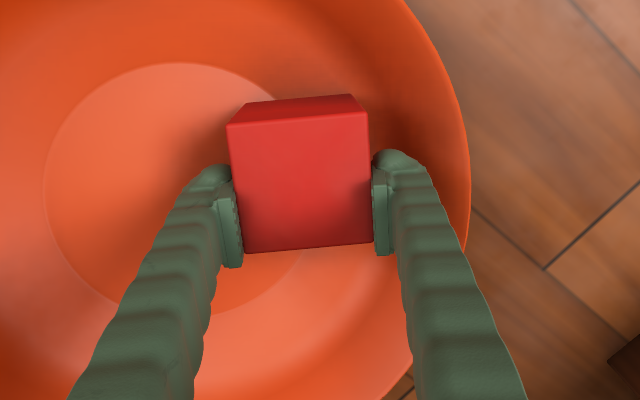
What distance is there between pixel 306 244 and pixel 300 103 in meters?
0.072

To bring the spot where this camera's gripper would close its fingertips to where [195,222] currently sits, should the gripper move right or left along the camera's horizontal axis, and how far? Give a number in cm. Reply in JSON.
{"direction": "left", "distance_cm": 4.0}

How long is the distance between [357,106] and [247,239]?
7.7 centimetres

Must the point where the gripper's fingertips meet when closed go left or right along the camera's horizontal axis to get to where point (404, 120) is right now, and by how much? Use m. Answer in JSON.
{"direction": "right", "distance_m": 0.052}

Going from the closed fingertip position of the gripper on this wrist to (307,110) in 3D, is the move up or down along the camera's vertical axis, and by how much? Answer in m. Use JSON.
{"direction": "up", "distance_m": 0.040}

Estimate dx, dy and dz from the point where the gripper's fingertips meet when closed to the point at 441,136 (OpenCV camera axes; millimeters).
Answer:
(68, -32, 9)

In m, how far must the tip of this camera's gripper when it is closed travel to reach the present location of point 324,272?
0.077

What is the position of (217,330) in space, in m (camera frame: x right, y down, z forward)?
(-0.062, 0.079, 0.291)

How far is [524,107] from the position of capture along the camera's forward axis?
283 mm

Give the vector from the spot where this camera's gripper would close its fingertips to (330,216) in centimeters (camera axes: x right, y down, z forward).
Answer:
(1.1, 0.7, -2.2)

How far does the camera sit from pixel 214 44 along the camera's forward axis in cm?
25.1

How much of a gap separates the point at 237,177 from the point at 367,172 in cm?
5.6

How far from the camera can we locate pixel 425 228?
0.510 ft

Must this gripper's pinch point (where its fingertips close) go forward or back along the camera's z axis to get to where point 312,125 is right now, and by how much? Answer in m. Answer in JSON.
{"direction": "back", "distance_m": 0.035}

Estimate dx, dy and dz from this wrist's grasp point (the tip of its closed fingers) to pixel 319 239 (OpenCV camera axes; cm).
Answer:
(0.6, 1.8, -1.9)

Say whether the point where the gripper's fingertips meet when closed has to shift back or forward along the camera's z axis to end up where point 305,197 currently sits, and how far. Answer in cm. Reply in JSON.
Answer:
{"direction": "back", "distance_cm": 2.5}

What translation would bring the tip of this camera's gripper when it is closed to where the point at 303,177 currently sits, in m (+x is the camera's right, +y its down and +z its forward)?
(-0.001, -0.010, -0.028)

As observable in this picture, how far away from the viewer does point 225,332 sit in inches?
11.47

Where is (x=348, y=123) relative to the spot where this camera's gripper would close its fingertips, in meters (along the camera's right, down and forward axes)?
(0.018, -0.032, -0.035)

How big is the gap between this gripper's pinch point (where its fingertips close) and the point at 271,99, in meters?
0.071
